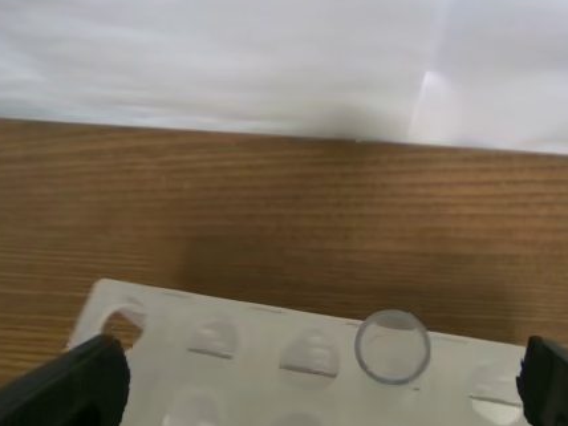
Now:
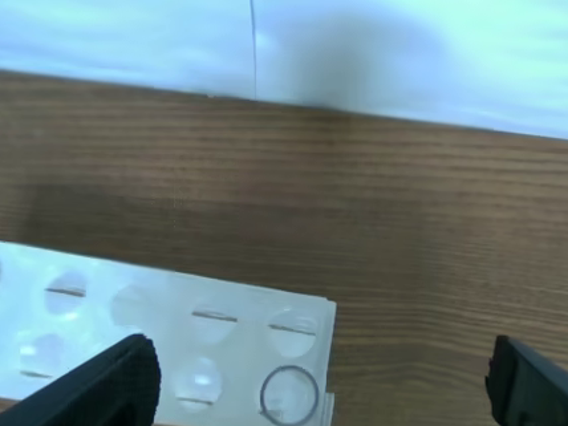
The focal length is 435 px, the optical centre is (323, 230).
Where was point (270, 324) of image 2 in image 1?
hidden
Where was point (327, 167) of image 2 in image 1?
[495, 210]
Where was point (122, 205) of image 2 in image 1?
[282, 257]
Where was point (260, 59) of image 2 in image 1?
[426, 97]
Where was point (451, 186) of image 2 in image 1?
out of view
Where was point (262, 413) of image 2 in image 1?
out of view
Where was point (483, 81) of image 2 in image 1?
out of view
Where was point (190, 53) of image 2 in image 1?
[350, 96]
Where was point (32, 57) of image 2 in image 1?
[182, 111]
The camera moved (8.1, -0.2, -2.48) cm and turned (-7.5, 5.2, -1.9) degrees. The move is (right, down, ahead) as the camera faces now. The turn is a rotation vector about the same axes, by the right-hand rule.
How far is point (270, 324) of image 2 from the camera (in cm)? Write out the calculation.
Match in image 1: hidden, so can't triangulate
Depth by eye ≈ 16.9 cm
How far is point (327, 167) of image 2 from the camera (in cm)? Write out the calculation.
Match in image 1: (495, 210)
Lens distortion: small
With the camera's turn undone = (495, 210) rotated by (7.5, -5.2, 1.9) degrees = (454, 159)
Parallax in x = 454 - 327 = 127 px
Pixels from centre = 454 - 323 = 131 px
Depth = (focal length · move right - pixels from centre · move ahead) / parallax = (435 · 8.1 - 131 · (-2.48)) / 127 = (3523.5 - (-324.88)) / 127 = 3848.38 / 127 = 30.3 cm
